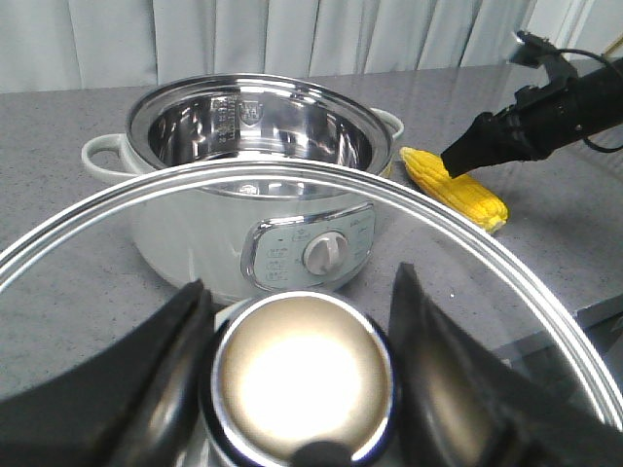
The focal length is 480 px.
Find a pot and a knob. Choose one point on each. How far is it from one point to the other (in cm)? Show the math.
Pot: at (286, 235), depth ≈ 35.4 cm
Knob: at (325, 253), depth ≈ 36.9 cm
Difference in the image plane ≈ 3.3 cm
Depth difference = 36.9 − 35.4 = 1.5 cm
Distance = √(difference in the image plane² + depth difference²) = √(3.3² + 1.5²) = 3.6 cm
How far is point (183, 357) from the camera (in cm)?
9.1
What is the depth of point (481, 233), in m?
0.185
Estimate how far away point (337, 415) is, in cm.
9.0
